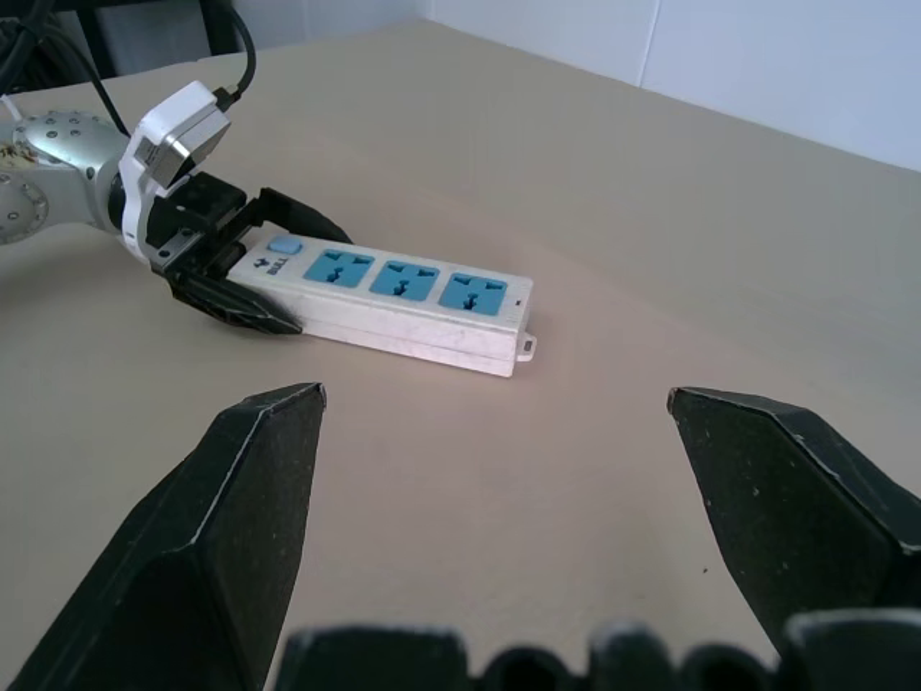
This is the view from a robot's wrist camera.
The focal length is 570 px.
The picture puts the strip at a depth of 31.8 cm.
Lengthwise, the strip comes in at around 17.3 cm.
